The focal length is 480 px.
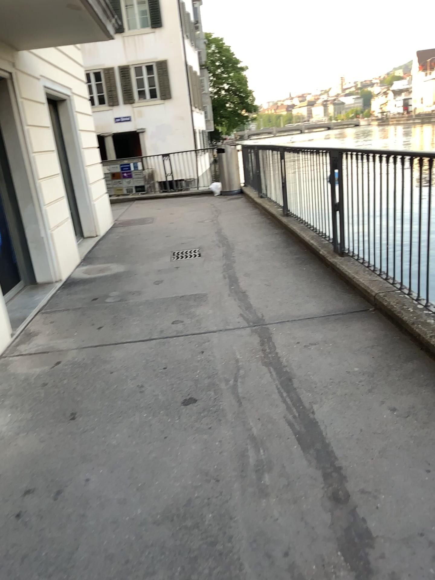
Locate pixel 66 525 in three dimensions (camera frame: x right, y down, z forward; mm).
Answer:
(-595, 925, 1878)

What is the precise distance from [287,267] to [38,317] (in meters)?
2.42

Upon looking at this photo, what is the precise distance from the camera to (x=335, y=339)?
3180 millimetres

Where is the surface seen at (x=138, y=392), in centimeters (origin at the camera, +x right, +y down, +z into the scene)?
(-47, 61, 281)

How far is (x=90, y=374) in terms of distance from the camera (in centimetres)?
310

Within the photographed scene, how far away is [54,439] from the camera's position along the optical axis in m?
2.44

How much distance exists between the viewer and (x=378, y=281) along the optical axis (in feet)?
12.0

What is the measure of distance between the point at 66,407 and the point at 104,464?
2.07ft

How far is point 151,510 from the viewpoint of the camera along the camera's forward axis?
1.91 meters

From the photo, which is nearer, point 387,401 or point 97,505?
point 97,505

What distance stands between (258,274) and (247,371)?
197cm

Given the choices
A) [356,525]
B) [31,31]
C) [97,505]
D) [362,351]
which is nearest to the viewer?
[356,525]

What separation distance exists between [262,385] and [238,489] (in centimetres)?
84

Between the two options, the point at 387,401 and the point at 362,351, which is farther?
the point at 362,351

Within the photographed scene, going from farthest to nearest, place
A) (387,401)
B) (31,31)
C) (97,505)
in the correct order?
(31,31) > (387,401) > (97,505)

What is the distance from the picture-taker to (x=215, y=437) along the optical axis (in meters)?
2.32

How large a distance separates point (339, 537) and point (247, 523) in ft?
1.10

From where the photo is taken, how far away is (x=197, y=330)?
11.9ft

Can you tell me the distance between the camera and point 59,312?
4309 mm

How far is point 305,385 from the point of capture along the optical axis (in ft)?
8.79

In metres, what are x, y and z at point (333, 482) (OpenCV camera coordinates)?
(0.46, 0.78, 1.93)

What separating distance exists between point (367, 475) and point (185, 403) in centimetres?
105

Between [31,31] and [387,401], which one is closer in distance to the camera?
[387,401]
